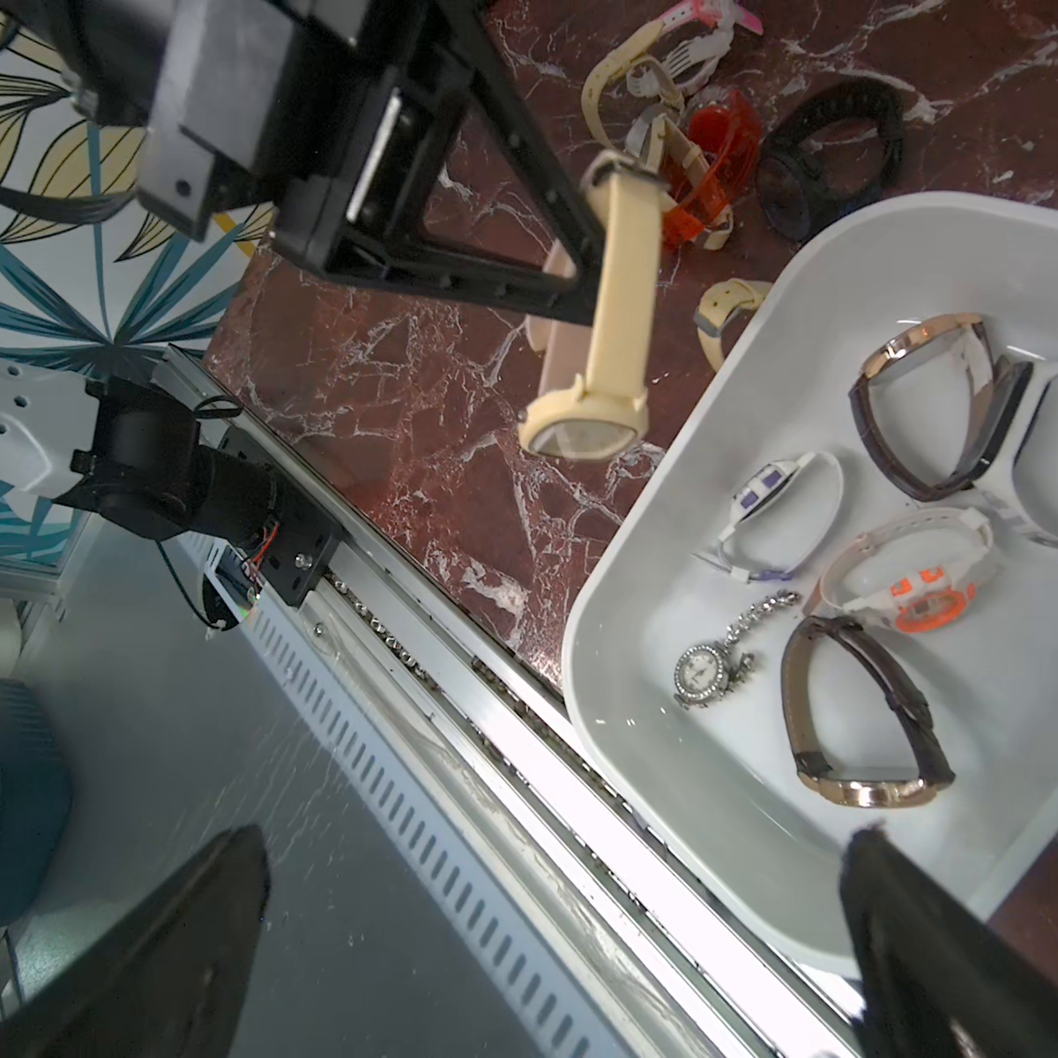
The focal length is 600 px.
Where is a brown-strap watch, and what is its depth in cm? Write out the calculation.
Pixel: (847, 791)
Opposite edges: (789, 738), (918, 691)
Span in pixels = √((918 - 789)² + (738 - 691)²) = 137 px
Real span ≈ 5.4 cm
Depth = focal length · real span / span in pixels = 600 · 5.4 / 137 = 23.6 cm
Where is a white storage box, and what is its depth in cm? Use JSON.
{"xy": [1053, 666], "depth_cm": 22.2}
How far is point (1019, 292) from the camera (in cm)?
23.0
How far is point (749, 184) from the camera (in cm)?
33.5
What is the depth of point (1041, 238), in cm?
20.6
